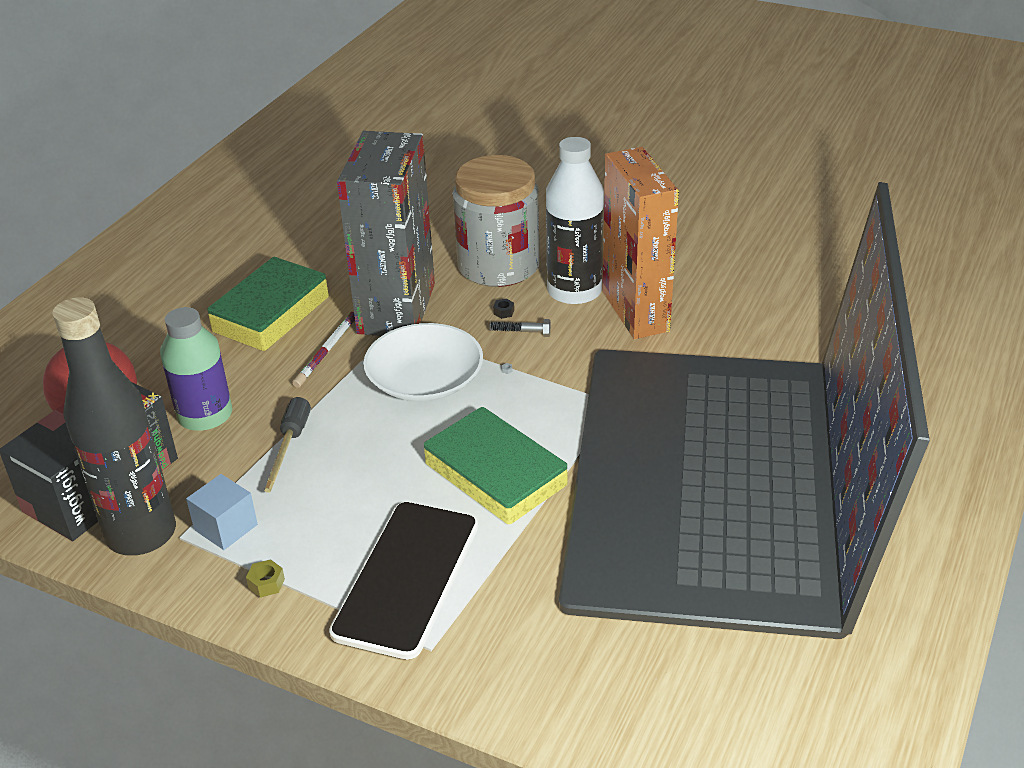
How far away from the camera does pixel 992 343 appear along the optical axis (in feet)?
4.118

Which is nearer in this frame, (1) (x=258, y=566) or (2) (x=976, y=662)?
(2) (x=976, y=662)

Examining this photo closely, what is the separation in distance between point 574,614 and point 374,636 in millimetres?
155

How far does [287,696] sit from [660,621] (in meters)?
1.151

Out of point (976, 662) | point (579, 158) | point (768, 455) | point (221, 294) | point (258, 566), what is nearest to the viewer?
point (976, 662)

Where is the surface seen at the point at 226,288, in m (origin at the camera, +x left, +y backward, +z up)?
(0.302, -1.364, 0.101)

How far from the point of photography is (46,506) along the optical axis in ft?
3.518

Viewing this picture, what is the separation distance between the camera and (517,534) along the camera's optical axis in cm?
107.2

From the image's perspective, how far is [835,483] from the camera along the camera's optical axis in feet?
3.524

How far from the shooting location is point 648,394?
3.909 ft

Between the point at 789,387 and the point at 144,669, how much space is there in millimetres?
1284

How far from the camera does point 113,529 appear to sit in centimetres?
105.1

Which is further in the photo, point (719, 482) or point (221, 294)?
point (221, 294)

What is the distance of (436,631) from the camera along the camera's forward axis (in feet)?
3.263

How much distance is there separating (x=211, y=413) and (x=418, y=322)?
23.0 cm

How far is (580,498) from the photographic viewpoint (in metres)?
1.089

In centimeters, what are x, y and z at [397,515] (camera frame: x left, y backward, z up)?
(9.6, -108.1, -11.0)
